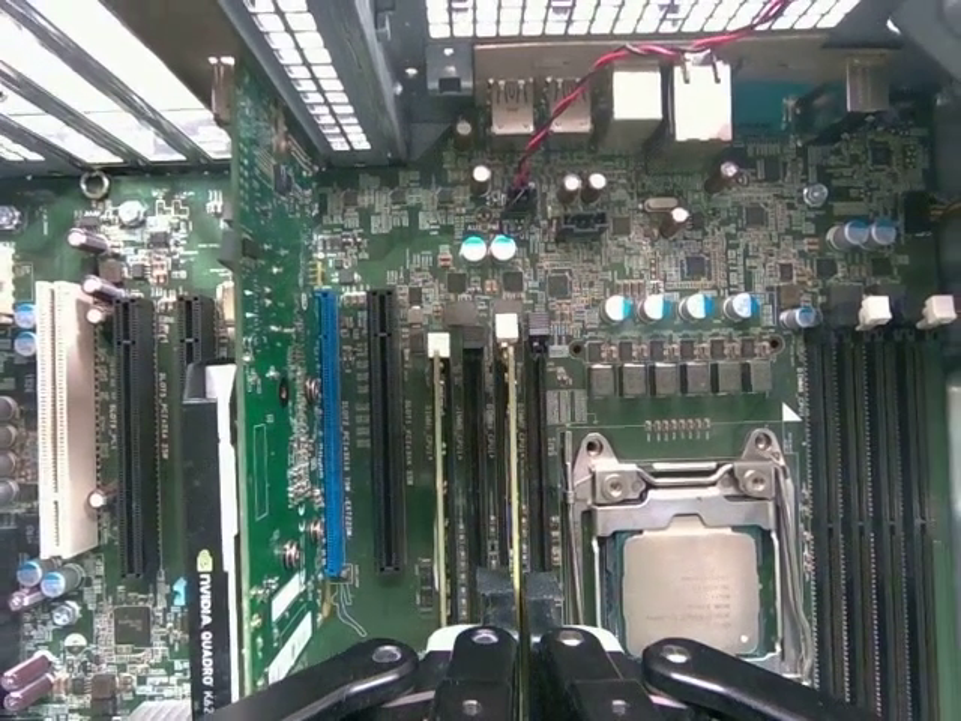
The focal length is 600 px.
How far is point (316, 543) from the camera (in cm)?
17.2
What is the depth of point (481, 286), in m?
0.198
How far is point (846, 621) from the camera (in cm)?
19.4
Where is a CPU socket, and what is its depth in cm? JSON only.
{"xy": [689, 579], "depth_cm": 19.0}
